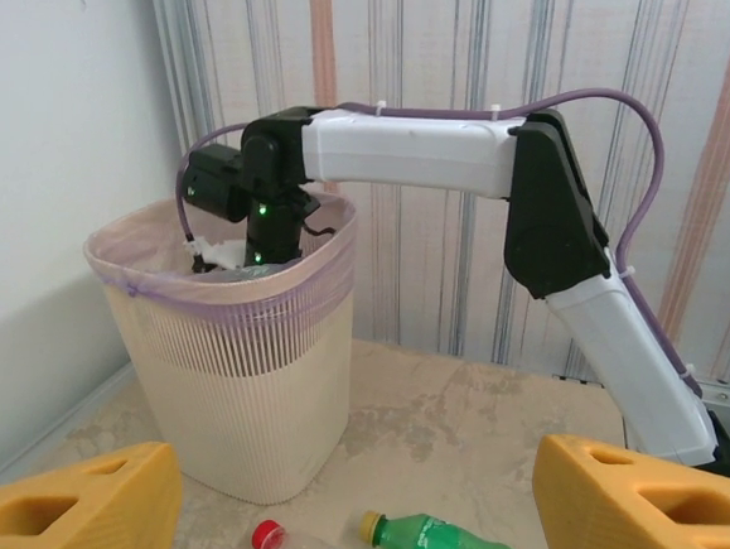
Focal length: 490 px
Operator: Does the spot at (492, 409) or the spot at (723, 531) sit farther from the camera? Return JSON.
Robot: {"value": "spot at (492, 409)"}
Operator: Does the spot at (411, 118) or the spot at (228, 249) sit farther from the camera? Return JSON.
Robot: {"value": "spot at (228, 249)"}
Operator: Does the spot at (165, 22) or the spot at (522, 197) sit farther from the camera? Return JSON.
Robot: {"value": "spot at (165, 22)"}
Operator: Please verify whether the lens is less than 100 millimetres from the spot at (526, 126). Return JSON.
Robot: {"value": false}
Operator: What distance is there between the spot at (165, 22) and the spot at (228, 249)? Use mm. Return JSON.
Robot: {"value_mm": 450}
